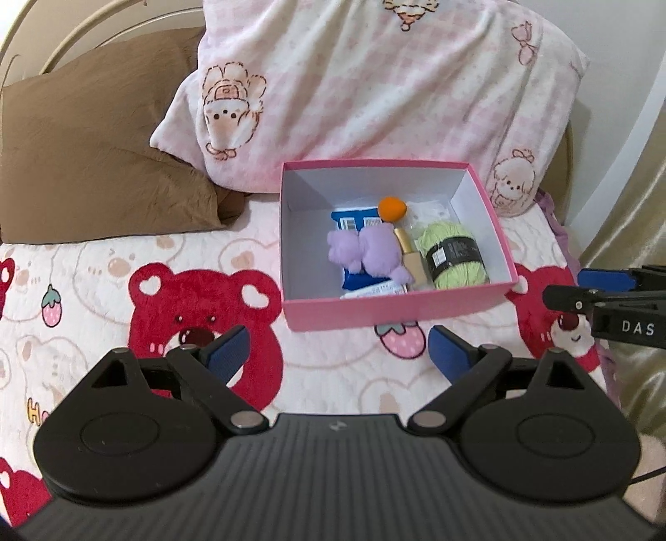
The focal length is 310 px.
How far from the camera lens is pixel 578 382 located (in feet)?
0.20

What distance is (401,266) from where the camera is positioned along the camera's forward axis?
416 millimetres

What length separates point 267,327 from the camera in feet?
1.32

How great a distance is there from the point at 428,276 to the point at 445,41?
13.54 inches

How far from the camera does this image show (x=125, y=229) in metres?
0.43

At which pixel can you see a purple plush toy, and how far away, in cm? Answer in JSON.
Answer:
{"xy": [366, 252], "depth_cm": 41.3}

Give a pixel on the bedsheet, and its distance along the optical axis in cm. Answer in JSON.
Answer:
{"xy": [125, 271], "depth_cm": 42.2}

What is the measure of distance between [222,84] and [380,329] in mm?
396

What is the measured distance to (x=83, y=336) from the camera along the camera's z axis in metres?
0.35

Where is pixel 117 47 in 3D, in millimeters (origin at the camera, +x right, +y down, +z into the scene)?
(-376, -365, 338)

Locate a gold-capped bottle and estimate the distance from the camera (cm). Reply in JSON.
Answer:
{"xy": [410, 260], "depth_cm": 43.2}

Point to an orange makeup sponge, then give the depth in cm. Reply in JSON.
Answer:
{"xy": [392, 208], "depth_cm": 45.5}

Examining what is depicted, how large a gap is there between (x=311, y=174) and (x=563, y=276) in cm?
48.0

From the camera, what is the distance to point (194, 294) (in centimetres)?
41.6

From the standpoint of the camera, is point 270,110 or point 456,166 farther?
point 456,166

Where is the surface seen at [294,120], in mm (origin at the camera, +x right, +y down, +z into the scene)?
(-57, -191, 394)

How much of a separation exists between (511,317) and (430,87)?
0.36 m

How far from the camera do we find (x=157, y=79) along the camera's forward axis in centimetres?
35.0

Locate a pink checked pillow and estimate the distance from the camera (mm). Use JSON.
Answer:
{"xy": [375, 83], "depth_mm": 381}

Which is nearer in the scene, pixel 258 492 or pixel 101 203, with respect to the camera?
pixel 258 492

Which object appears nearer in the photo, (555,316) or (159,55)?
(159,55)

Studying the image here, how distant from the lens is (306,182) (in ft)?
1.46

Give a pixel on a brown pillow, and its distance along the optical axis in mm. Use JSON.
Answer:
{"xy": [83, 146], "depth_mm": 362}
